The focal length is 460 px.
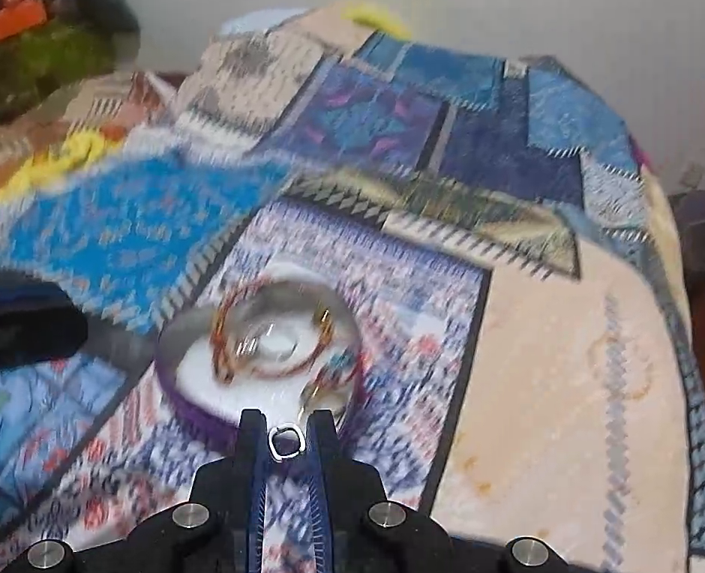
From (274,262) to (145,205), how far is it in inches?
5.42

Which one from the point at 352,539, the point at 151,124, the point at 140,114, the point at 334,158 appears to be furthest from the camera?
the point at 140,114

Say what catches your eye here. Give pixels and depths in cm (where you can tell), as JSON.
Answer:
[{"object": "silver ring", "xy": [286, 442]}, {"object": "purple tin", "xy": [211, 416], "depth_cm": 18.3}]

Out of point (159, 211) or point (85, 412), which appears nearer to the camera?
point (85, 412)

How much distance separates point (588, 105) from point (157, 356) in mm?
742

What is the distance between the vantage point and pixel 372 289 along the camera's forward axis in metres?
0.293

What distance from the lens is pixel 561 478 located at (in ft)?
0.682

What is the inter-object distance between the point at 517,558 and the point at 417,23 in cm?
151.9

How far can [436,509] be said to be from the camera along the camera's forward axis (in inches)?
7.48

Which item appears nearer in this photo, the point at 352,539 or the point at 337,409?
the point at 352,539

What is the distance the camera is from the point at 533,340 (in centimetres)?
27.9

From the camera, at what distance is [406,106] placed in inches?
23.94

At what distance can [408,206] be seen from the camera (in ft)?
1.183

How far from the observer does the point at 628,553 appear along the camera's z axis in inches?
6.79

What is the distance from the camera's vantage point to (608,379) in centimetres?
26.2

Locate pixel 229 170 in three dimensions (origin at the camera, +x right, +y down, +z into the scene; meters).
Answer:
(-0.124, -0.121, 0.457)

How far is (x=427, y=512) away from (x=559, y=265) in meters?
0.231

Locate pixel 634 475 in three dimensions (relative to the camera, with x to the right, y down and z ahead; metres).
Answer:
(0.163, 0.100, 0.210)
